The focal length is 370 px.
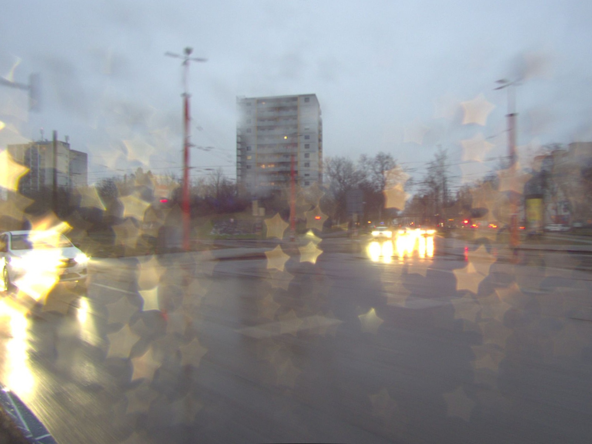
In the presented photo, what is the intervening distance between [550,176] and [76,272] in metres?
67.3

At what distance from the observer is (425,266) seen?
12.8 metres

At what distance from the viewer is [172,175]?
17986mm

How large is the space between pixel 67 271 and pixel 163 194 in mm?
8022

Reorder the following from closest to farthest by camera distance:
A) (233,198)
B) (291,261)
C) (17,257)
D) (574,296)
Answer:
(574,296) → (17,257) → (291,261) → (233,198)

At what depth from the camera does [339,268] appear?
1278 centimetres

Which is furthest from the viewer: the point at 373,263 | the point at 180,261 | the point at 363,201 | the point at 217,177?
the point at 217,177

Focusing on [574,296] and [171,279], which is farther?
[171,279]

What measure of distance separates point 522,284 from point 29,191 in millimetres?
42368

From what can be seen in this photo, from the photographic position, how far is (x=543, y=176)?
2313 inches

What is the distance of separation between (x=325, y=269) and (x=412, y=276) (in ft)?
10.4

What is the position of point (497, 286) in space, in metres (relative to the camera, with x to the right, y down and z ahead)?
(4.66, 1.45, 8.43)

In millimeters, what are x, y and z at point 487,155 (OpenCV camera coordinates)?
(15037, -5100, 28545)

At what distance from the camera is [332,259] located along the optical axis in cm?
1649

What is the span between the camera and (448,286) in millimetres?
8451

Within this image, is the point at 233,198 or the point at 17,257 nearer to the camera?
the point at 17,257

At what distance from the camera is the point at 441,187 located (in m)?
55.7

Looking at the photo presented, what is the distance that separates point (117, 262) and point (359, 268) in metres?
11.4

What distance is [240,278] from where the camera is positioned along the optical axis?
34.6 feet

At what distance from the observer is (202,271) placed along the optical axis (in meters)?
12.9

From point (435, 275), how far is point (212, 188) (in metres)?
67.4

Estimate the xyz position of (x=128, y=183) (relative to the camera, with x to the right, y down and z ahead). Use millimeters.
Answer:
(-7849, -1737, 17527)

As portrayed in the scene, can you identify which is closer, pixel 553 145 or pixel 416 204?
pixel 416 204
